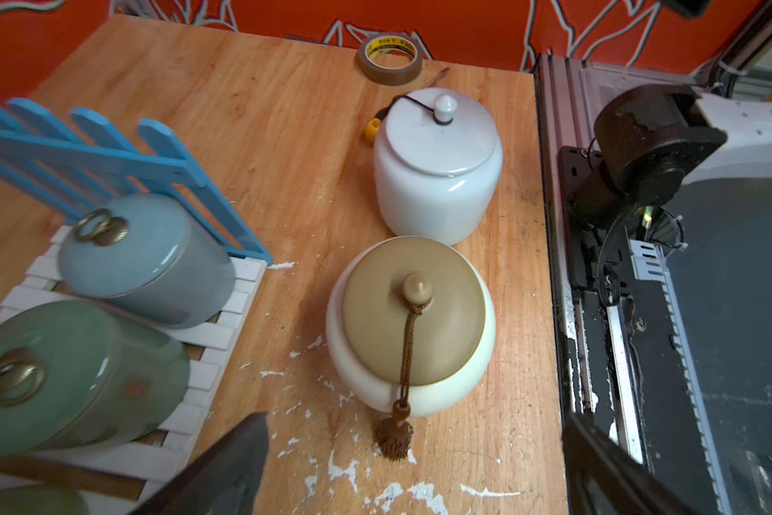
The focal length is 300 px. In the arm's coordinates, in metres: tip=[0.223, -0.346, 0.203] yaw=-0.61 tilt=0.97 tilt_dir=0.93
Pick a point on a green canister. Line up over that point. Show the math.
Green canister: at (74, 372)
Where the gripper would land: (403, 428)
Offset right in the image ≈ -0.184 m
Offset up in the image ≈ 0.026 m
Image right, in the arm's axes = (cos(yaw), sin(yaw)) = (cos(-0.61), sin(-0.61)) = (0.820, -0.573)
Image up, in the arm's axes = (-sin(yaw), cos(yaw)) = (0.573, 0.820)
Move = offset right × image right + offset up × image up = -0.184 × (0.820, -0.573) + 0.026 × (0.573, 0.820) = (-0.136, 0.127) m
Goal = tip + move = (0.223, -0.346) + (-0.136, 0.127) = (0.087, -0.219) m
Distance to move = √((-0.136)² + 0.127²) = 0.186 m
Lined up to begin with (within 0.02 m)? 0.186 ≥ 0.02, so no
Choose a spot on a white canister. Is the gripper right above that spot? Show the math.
White canister: at (437, 169)
Where the gripper would land: (403, 428)
Offset right in the image ≈ 0.025 m
Offset up in the image ≈ 0.175 m
Image right, in the arm's axes = (cos(yaw), sin(yaw)) = (cos(-0.61), sin(-0.61)) = (0.820, -0.573)
Image up, in the arm's axes = (-sin(yaw), cos(yaw)) = (0.573, 0.820)
Move = offset right × image right + offset up × image up = 0.025 × (0.820, -0.573) + 0.175 × (0.573, 0.820) = (0.121, 0.129) m
Goal = tip + move = (0.223, -0.346) + (0.121, 0.129) = (0.344, -0.217) m
Distance to move = √(0.121² + 0.129²) = 0.177 m
Lined up (within 0.02 m)? 0.177 ≥ 0.02, so no
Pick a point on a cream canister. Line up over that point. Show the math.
Cream canister: at (409, 331)
Where the gripper would land: (403, 428)
Offset right in the image ≈ 0.002 m
Offset up in the image ≈ 0.049 m
Image right, in the arm's axes = (cos(yaw), sin(yaw)) = (cos(-0.61), sin(-0.61)) = (0.820, -0.573)
Image up, in the arm's axes = (-sin(yaw), cos(yaw)) = (0.573, 0.820)
Move = offset right × image right + offset up × image up = 0.002 × (0.820, -0.573) + 0.049 × (0.573, 0.820) = (0.030, 0.039) m
Goal = tip + move = (0.223, -0.346) + (0.030, 0.039) = (0.253, -0.307) m
Distance to move = √(0.030² + 0.039²) = 0.049 m
Lined up to begin with (within 0.02 m)? 0.049 ≥ 0.02, so no
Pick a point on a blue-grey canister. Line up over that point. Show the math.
Blue-grey canister: at (147, 263)
Where the gripper would land: (403, 428)
Offset right in the image ≈ -0.173 m
Offset up in the image ≈ 0.092 m
Image right, in the arm's axes = (cos(yaw), sin(yaw)) = (cos(-0.61), sin(-0.61)) = (0.820, -0.573)
Image up, in the arm's axes = (-sin(yaw), cos(yaw)) = (0.573, 0.820)
Move = offset right × image right + offset up × image up = -0.173 × (0.820, -0.573) + 0.092 × (0.573, 0.820) = (-0.089, 0.175) m
Goal = tip + move = (0.223, -0.346) + (-0.089, 0.175) = (0.134, -0.171) m
Distance to move = √((-0.089)² + 0.175²) = 0.196 m
Lined up to begin with (within 0.02 m)? 0.196 ≥ 0.02, so no
